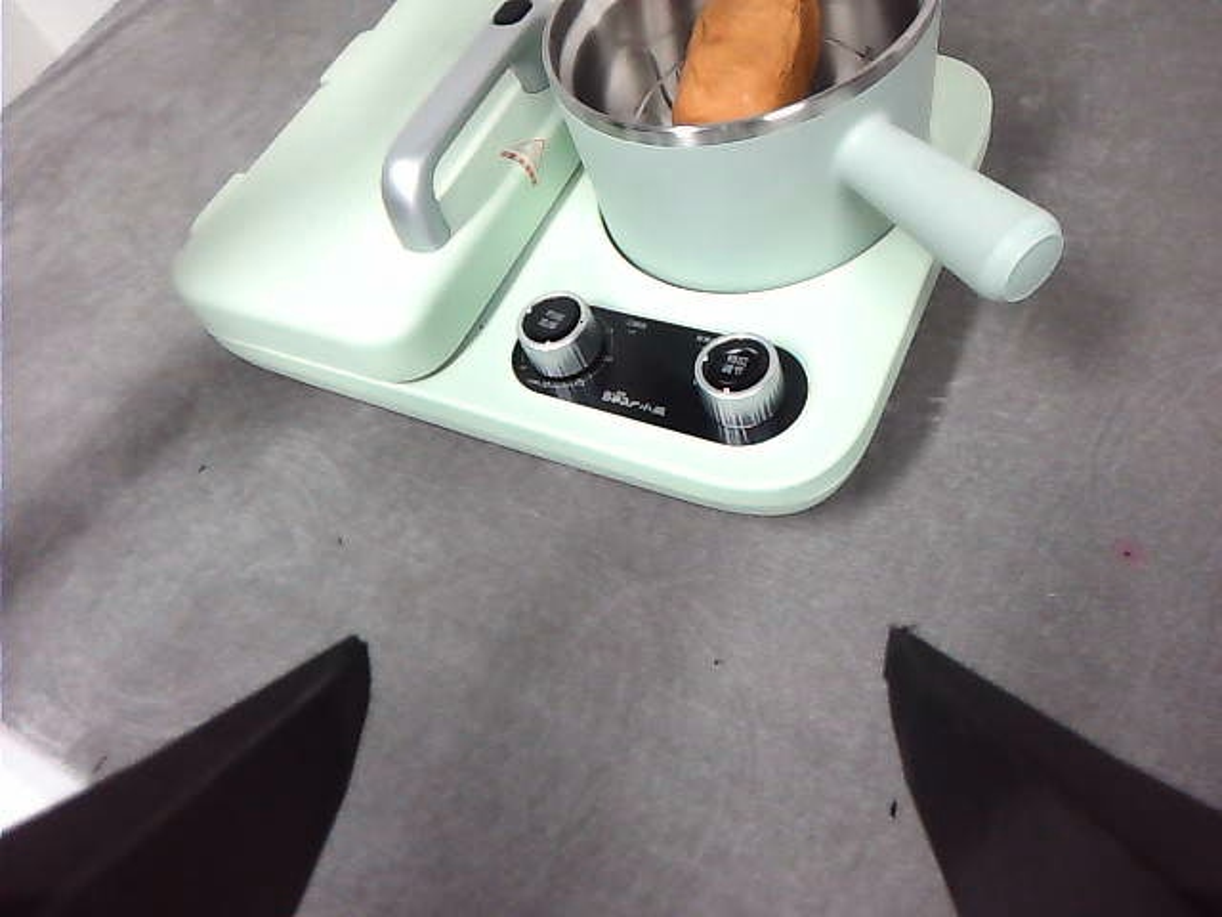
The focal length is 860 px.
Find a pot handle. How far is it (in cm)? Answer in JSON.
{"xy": [995, 239], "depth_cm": 27.6}
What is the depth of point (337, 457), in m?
0.457
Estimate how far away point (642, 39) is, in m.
0.358
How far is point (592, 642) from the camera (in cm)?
36.6
